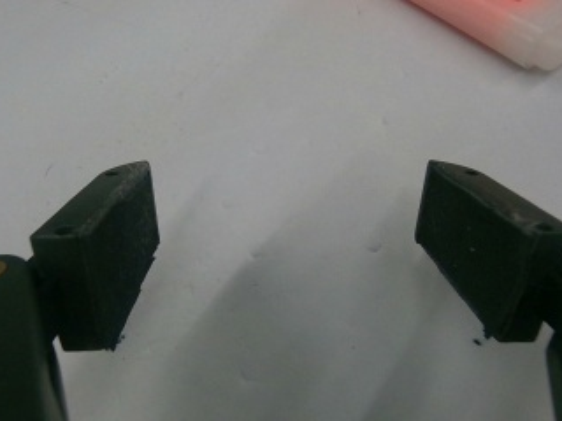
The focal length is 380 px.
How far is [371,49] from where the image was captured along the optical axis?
149mm

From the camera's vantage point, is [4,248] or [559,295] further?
[4,248]

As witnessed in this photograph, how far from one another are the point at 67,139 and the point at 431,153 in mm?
146

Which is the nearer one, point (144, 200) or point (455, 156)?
point (144, 200)

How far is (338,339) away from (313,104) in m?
0.084

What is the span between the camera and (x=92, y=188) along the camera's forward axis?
86mm

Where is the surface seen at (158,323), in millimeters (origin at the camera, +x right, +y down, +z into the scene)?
(-37, 34, 114)

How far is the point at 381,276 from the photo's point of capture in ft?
0.352

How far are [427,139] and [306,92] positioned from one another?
0.159ft

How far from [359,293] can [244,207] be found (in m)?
0.046

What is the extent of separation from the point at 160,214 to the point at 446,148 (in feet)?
0.321

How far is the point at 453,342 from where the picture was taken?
0.316 ft

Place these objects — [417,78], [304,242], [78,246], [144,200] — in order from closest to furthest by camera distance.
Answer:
1. [78,246]
2. [144,200]
3. [304,242]
4. [417,78]

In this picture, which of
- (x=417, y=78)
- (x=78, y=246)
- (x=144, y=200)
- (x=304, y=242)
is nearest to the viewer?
(x=78, y=246)

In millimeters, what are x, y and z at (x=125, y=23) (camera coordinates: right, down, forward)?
(-81, -98, 194)

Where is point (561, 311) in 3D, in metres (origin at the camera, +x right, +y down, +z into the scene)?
(0.051, 0.018, 0.070)

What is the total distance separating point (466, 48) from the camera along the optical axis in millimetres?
140

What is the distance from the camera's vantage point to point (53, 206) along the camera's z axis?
14.4 cm

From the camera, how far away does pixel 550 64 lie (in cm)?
12.2

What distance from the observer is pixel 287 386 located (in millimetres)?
99

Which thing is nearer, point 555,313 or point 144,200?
point 555,313

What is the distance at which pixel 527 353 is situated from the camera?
0.092 m

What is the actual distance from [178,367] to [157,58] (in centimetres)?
13.7
